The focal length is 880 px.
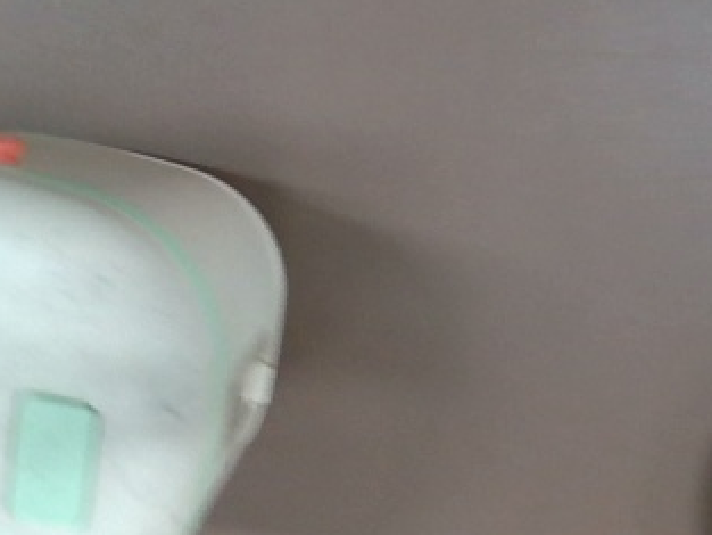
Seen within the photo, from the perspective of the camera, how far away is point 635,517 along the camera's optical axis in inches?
18.00

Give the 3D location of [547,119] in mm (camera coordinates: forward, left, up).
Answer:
(425, -94, 73)

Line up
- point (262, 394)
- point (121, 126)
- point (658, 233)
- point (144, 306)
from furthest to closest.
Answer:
point (121, 126) > point (658, 233) > point (262, 394) > point (144, 306)

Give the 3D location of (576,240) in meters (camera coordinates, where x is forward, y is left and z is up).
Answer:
(0.434, -0.112, 0.014)

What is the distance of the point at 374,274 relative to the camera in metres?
0.452

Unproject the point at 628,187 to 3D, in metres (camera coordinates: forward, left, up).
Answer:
(0.425, -0.136, 0.040)

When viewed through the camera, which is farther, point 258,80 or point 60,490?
point 258,80

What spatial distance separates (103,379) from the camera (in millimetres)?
288

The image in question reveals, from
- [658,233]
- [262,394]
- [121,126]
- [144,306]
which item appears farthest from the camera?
[121,126]

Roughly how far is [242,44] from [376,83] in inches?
2.68

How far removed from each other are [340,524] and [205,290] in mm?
221

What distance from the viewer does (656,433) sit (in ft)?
1.466

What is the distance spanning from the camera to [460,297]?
448mm

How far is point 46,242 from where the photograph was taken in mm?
281

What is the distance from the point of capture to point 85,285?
28.2cm

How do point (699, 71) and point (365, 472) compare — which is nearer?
point (699, 71)

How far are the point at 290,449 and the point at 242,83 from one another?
0.193 metres

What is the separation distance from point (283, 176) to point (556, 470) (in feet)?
0.690

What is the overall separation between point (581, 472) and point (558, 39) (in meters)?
0.225

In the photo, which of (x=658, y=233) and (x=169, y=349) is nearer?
(x=169, y=349)

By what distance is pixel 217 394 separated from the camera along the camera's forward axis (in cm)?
31.3

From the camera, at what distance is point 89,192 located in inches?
11.92

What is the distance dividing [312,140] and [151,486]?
204 mm
